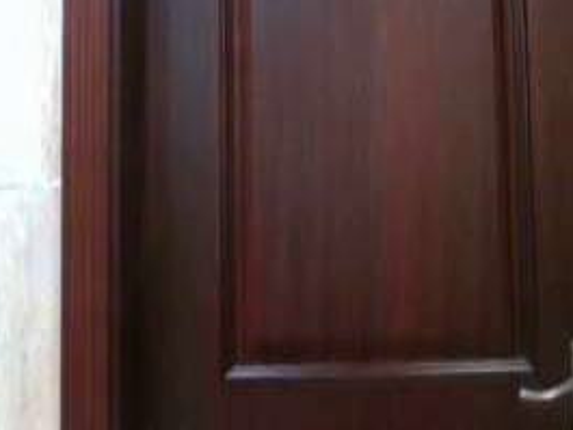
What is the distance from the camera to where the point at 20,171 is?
1012 millimetres

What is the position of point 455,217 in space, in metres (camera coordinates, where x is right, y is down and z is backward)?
(0.245, 0.002, -1.004)

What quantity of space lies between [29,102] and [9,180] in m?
0.088

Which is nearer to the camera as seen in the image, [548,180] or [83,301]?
[83,301]

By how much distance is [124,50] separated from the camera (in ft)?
3.187

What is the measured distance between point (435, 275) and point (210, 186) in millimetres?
341

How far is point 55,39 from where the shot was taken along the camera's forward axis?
1027 millimetres

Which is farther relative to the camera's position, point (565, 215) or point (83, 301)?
point (565, 215)

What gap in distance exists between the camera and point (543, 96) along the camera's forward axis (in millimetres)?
1007

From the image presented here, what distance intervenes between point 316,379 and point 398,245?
0.187 metres

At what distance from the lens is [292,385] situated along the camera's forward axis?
3.274 feet

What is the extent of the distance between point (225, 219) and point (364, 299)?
219 mm

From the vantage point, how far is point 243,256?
1022 mm

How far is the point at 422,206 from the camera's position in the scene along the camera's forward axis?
1010 millimetres

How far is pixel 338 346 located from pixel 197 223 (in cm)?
24.5

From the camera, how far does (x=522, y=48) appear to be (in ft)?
3.335

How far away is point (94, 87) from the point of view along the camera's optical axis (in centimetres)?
94.0

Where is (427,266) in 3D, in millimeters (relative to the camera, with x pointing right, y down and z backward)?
(204, 56, -1002)

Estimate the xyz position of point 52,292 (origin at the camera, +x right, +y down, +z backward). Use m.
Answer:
(-0.326, 0.082, -0.990)

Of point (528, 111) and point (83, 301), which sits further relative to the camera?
point (528, 111)

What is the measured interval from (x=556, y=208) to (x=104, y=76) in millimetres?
645
